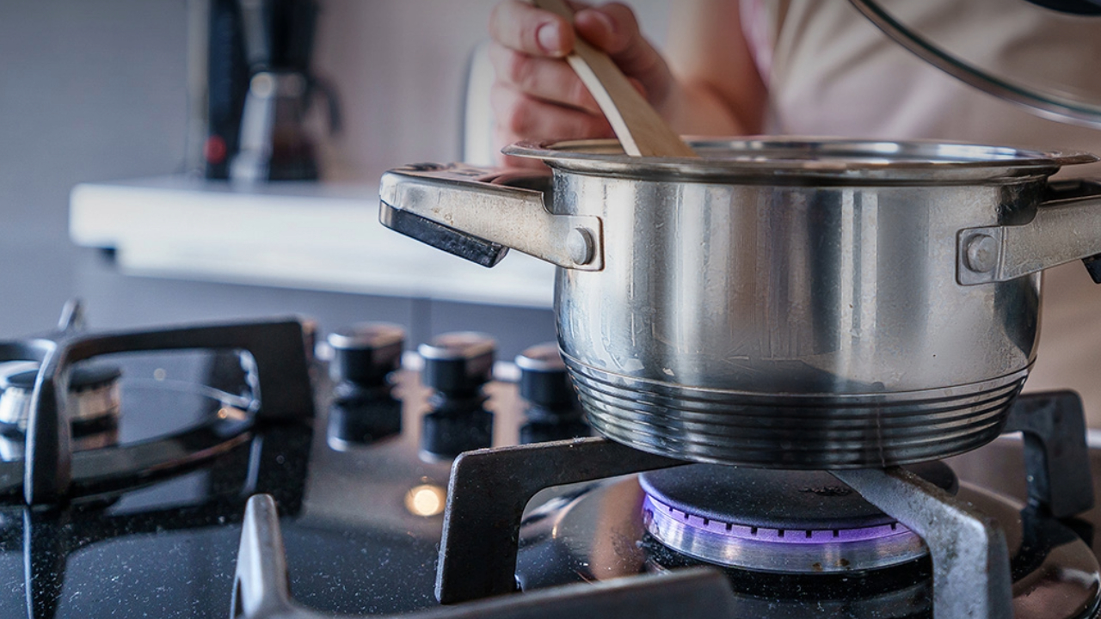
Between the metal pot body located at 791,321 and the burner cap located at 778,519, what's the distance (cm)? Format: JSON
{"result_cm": 9.2}

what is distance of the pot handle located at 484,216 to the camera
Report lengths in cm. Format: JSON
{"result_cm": 50.2}

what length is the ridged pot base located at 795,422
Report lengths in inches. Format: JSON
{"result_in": 5.3}

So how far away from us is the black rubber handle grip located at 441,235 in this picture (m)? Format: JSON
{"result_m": 0.514}

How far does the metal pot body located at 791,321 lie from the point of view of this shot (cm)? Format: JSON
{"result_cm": 46.2}

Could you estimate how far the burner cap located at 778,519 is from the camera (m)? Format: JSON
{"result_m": 0.521}

